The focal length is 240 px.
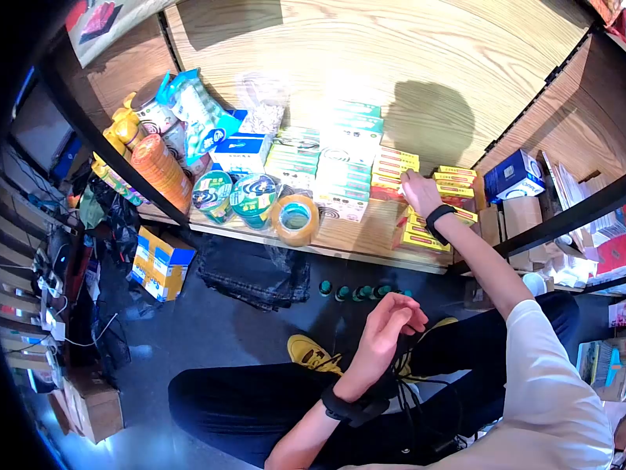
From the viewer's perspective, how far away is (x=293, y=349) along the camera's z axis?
664 millimetres

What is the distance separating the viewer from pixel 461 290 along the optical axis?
678mm

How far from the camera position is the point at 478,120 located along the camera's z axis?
447mm

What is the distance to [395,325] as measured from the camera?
0.881 ft

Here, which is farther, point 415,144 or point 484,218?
point 415,144

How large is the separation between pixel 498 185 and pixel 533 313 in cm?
47.7

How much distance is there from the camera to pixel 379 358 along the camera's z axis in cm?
25.5

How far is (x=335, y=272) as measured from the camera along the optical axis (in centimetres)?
79.0

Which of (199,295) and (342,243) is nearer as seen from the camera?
(342,243)

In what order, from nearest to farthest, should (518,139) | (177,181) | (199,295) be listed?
(518,139)
(177,181)
(199,295)

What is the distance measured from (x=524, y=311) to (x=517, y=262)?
336 mm

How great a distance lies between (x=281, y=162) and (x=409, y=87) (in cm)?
37.8

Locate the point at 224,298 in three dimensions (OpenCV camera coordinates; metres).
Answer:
(-0.311, 0.213, 0.772)

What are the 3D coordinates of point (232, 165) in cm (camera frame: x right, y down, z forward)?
(-23.0, -19.2, 62.8)

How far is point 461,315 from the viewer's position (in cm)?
66.0

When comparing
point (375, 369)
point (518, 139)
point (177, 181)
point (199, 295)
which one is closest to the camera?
point (375, 369)

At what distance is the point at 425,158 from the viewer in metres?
0.670

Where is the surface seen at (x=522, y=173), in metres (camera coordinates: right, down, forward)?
(0.551, -0.180, 0.448)

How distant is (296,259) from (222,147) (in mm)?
411

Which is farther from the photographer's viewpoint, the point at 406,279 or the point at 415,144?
the point at 406,279

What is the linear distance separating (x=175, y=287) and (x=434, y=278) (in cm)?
89.5

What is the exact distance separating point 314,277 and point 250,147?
44.9 cm

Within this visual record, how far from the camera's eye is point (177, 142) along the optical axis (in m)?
0.642
